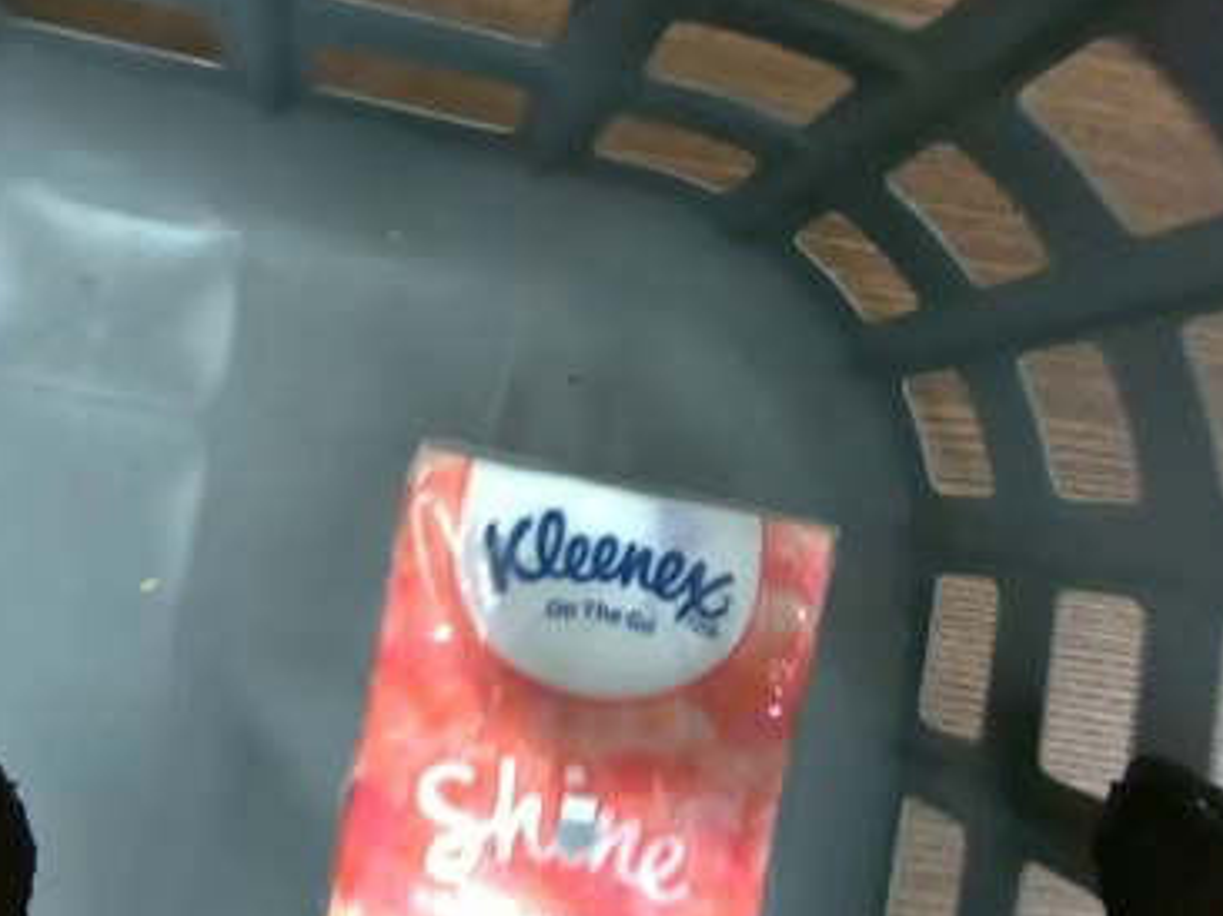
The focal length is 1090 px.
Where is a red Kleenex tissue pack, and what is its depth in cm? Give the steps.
Position in the image: (586, 600)
Edges: (363, 736), (772, 819)
Apparent size = √((772 − 363)² + (819 − 736)²) = 417 px
Real size ≈ 4.8 cm
Depth = focal length × real size / apparent size = 1090 × 4.8 / 417 = 12.5 cm
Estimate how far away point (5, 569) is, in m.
0.14
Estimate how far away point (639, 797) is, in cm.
12.2
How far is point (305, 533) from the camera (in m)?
0.15
